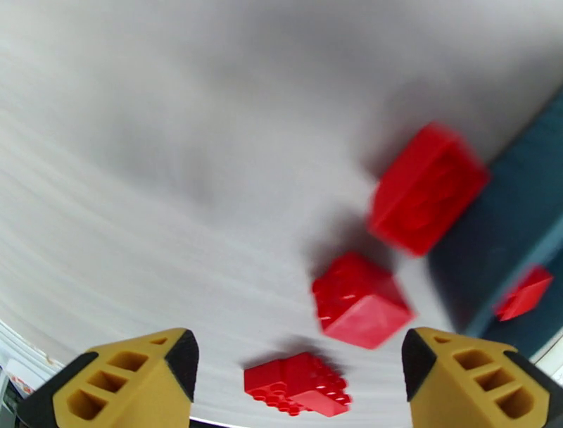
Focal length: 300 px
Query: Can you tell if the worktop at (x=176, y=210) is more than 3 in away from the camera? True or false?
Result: True
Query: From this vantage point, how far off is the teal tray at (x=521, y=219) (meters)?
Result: Around 0.082 m.
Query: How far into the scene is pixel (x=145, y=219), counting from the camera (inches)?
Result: Approximately 4.8 in.
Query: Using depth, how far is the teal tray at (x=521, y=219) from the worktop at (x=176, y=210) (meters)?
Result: Looks like 0.140 m.
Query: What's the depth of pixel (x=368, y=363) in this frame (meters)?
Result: Its depth is about 0.201 m.
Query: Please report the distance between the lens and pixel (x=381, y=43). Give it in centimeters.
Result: Approximately 9.6 cm.
